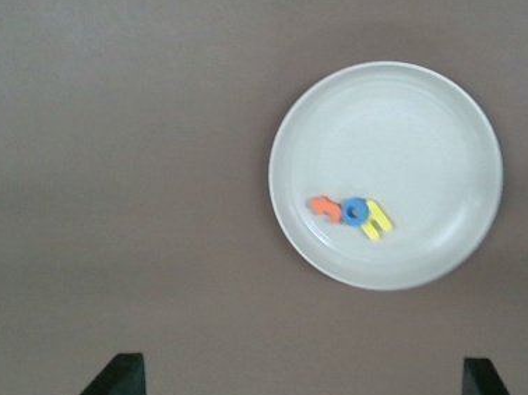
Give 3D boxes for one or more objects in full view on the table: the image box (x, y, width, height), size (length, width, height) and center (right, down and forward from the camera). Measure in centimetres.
- white plate: [268, 61, 235, 229]; [19.3, 19.1, 1.8]; [10.3, -1.7, 46.2] cm

